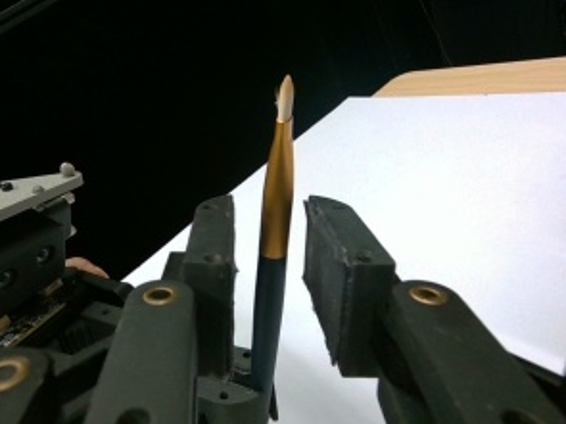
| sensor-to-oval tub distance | not visible |
